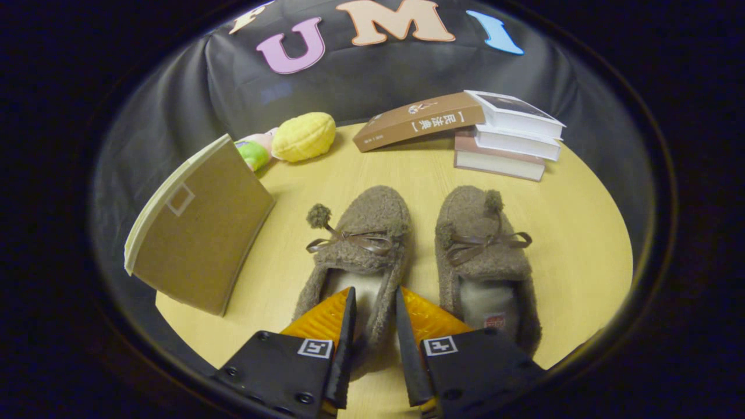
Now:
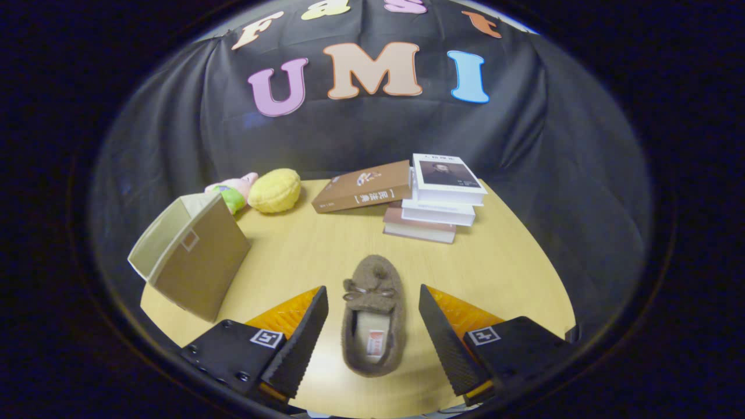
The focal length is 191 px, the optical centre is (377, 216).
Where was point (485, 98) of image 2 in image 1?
[520, 50]
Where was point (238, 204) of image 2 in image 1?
[260, 159]
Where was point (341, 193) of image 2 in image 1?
[393, 122]
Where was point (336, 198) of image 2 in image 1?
[386, 128]
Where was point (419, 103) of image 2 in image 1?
[454, 48]
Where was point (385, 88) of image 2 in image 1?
[415, 34]
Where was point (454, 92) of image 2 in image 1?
[487, 41]
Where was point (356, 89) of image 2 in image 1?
[383, 36]
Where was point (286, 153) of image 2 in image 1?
[311, 106]
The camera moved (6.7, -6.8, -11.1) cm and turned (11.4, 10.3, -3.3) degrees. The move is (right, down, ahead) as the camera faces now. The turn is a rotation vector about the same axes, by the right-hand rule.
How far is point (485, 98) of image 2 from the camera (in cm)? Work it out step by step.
Match in image 1: (520, 50)
Lens distortion: too large to triangulate
Depth by eye ≈ 52.7 cm
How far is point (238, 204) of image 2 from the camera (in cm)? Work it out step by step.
Match in image 1: (260, 159)
Lens distortion: too large to triangulate
Depth by eye ≈ 50.5 cm
